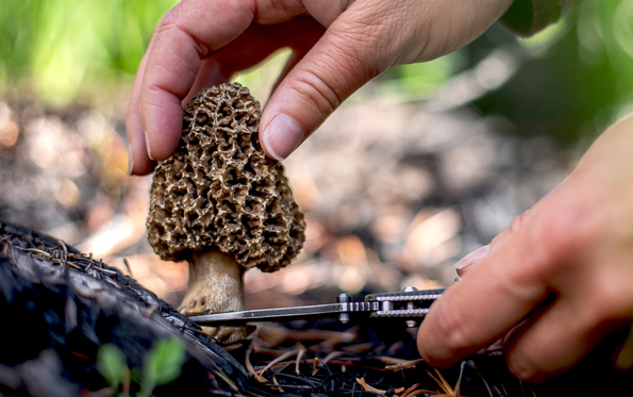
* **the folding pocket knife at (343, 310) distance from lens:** 20.7 centimetres
